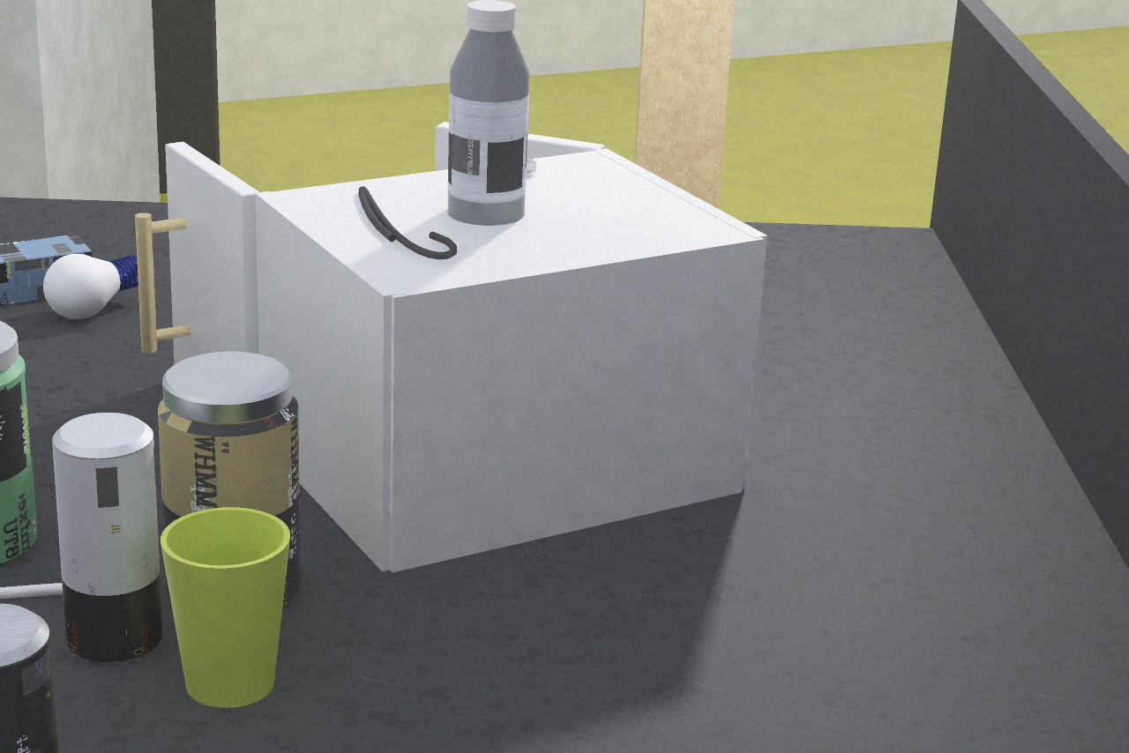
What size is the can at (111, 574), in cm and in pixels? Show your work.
Physical size ≈ 14.1 cm
Edge pixels: (101, 412), (117, 665)
Size in the image = √((117 - 101)² + (665 - 412)²) = 254 px
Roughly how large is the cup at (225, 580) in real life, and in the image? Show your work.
Physical size ≈ 10.7 cm
Edge pixels: (225, 508), (225, 707)
Size in the image = 707 - 508 = 199 px
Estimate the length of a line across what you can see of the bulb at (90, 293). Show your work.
Physical size ≈ 4.7 cm
Edge pixels: (90, 257), (90, 316)
Size in the image = 316 - 257 = 59 px
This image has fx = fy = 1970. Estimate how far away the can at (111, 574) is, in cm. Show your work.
Depth = focal length · physical size / size in the image = 1970 · 14.1 / 254 = 109.4 cm
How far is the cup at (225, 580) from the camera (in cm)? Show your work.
Depth = focal length · physical size / size in the image = 1970 · 10.7 / 199 = 105.9 cm
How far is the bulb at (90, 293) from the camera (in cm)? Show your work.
Depth = focal length · physical size / size in the image = 1970 · 4.7 / 59 = 156.9 cm
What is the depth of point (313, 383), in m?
1.249
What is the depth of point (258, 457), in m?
1.096
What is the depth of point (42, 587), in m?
1.152
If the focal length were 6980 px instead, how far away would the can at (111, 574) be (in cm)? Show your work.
Depth = focal length · physical size / size in the image = 6980 · 14.1 / 254 = 387.5 cm
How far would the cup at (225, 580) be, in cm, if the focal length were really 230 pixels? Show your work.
Depth = focal length · physical size / size in the image = 230 · 10.7 / 199 = 12.4 cm
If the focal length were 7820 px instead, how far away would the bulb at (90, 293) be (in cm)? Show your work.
Depth = focal length · physical size / size in the image = 7820 · 4.7 / 59 = 622.9 cm
